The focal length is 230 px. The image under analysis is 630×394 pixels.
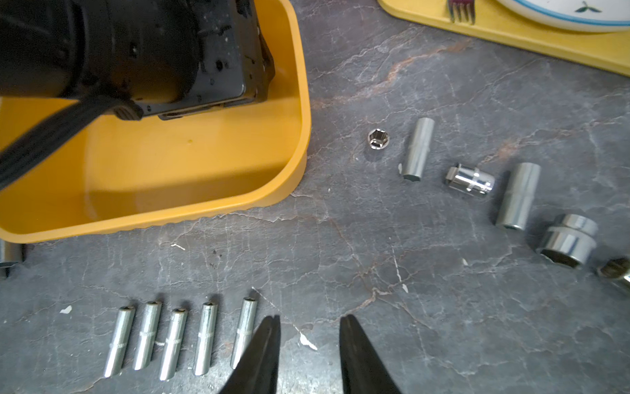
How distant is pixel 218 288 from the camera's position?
19.0 cm

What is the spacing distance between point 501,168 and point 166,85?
241 mm

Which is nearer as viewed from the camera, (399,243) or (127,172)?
(399,243)

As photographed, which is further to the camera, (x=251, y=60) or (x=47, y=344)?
(x=47, y=344)

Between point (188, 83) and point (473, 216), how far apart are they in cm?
21.7

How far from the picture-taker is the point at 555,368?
15.7 centimetres

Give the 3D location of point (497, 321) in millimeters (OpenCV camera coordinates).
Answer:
(131, 83, 166)

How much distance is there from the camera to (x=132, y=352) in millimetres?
186

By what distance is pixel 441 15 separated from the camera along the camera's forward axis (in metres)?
0.217

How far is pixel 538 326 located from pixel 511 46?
0.707 ft

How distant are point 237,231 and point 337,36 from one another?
20.4cm

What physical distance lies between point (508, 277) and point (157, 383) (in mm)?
284

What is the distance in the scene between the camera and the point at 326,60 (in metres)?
0.225

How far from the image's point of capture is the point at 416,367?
0.541 ft

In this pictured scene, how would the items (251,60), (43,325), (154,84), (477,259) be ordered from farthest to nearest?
(43,325) > (477,259) > (251,60) > (154,84)

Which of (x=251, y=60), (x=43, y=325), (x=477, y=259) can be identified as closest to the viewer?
(x=251, y=60)

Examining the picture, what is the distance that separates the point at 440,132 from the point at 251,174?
169mm

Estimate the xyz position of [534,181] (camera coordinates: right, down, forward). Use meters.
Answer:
(0.159, -0.010, 0.169)

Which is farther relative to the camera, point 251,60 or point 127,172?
point 127,172

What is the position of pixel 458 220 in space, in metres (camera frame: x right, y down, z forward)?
(0.113, 0.017, 0.183)

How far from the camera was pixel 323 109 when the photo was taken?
21.5 centimetres

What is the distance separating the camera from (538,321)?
0.536ft

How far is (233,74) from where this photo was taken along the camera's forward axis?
12.2 cm
